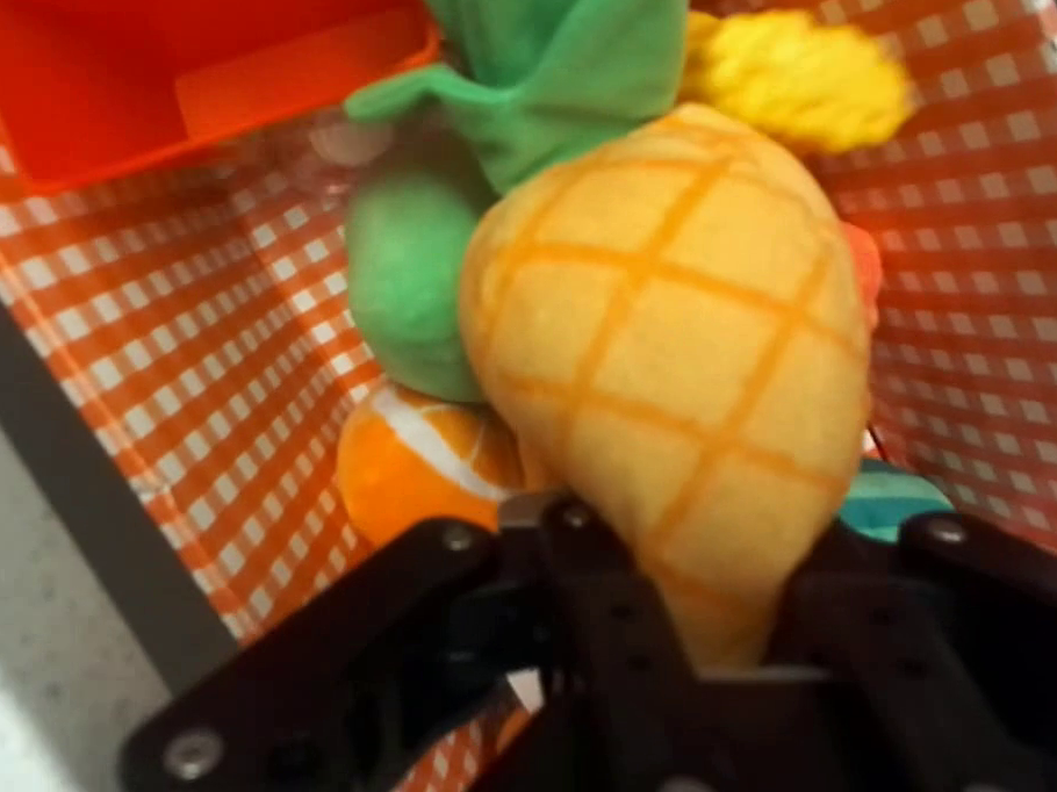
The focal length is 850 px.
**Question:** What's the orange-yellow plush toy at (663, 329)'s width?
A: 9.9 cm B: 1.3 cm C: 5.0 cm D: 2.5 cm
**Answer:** C

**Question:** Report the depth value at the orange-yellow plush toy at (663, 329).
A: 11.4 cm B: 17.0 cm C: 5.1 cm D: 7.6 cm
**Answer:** A

